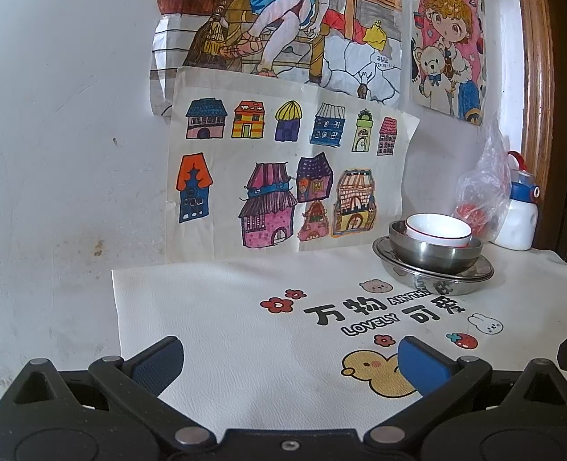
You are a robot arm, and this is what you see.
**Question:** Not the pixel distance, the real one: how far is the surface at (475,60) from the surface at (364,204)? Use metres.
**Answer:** Measured in 3D, the distance from the surface at (475,60) to the surface at (364,204) is 0.424m.

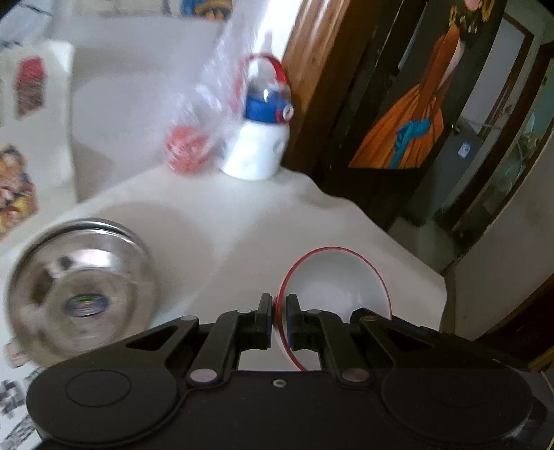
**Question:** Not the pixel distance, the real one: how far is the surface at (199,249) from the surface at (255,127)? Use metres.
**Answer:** Measured in 3D, the distance from the surface at (199,249) to the surface at (255,127) is 0.180m.

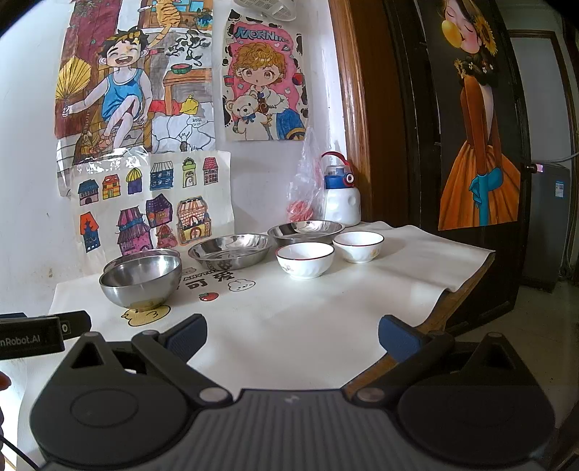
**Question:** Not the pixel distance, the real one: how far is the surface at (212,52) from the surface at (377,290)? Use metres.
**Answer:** Measured in 3D, the distance from the surface at (212,52) to the surface at (377,290) is 0.626m.

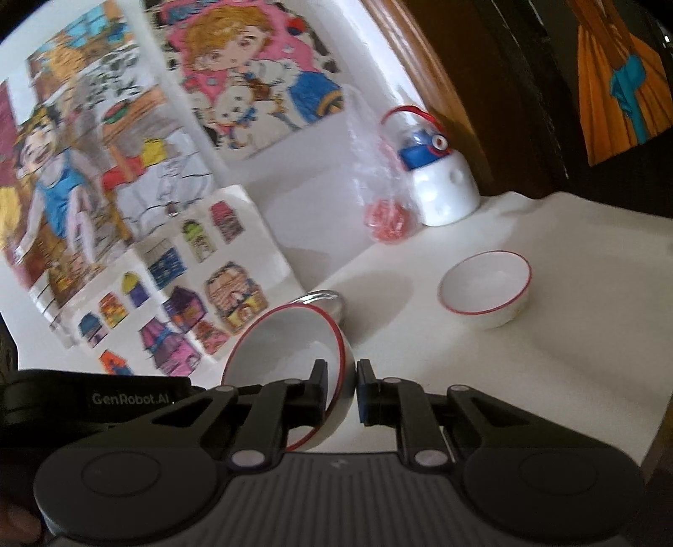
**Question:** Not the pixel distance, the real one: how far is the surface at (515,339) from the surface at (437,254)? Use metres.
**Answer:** Measured in 3D, the distance from the surface at (515,339) to the surface at (437,254) is 0.197m.

